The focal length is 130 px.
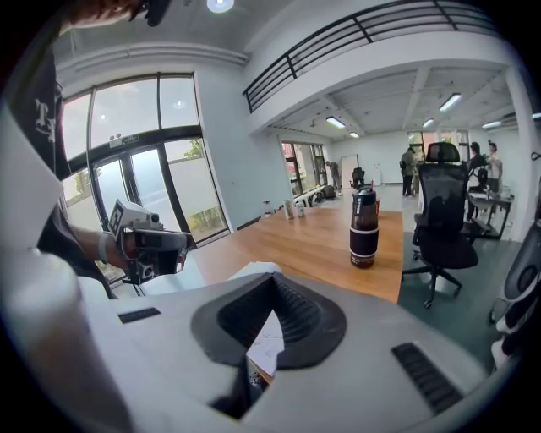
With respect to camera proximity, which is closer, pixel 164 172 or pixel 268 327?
pixel 268 327

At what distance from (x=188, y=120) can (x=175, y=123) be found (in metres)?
0.32

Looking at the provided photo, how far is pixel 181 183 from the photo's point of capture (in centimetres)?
246.6

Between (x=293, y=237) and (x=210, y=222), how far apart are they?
9.280 ft

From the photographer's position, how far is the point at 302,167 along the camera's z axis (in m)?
5.21

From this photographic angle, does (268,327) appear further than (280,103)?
No

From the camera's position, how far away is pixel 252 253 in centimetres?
64.1

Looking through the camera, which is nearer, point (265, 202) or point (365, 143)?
point (265, 202)

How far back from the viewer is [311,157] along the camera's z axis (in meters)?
5.67

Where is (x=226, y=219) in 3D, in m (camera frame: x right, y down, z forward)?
(-1.139, 0.178, 3.078)

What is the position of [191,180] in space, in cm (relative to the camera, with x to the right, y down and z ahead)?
(-186.7, -73.1, 261.0)

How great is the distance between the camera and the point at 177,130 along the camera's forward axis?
2.19 meters

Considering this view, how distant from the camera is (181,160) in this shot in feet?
7.93

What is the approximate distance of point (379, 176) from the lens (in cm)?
506.0

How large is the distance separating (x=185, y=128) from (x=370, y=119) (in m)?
5.67

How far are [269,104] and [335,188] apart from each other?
4455 millimetres

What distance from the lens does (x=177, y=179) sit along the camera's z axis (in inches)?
94.47

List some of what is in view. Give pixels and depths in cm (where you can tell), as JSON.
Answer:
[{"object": "black office chair", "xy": [444, 220]}, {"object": "book", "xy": [248, 270], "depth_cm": 50.2}]
